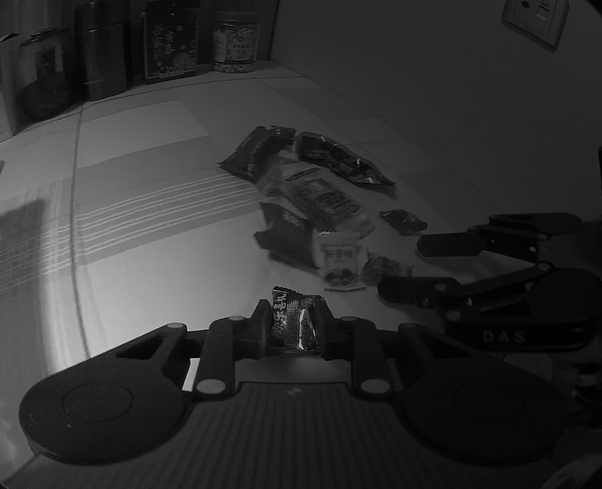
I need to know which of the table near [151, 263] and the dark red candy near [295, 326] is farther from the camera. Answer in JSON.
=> {"answer": "table"}
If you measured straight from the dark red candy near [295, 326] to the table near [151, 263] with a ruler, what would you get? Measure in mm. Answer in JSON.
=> {"answer_mm": 116}
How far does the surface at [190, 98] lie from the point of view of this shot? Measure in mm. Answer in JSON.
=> {"answer_mm": 396}
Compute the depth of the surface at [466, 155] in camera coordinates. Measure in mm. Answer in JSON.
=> {"answer_mm": 344}
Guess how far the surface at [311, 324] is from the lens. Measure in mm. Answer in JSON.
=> {"answer_mm": 143}
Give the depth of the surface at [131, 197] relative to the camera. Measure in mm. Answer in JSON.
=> {"answer_mm": 229}
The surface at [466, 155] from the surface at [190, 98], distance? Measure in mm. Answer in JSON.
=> {"answer_mm": 437}
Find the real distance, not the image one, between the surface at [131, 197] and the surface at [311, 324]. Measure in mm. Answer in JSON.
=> {"answer_mm": 199}
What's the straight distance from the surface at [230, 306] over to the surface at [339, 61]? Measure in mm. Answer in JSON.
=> {"answer_mm": 507}
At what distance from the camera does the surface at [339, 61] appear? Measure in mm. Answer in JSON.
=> {"answer_mm": 470}
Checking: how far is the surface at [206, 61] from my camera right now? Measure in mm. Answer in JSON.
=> {"answer_mm": 535}
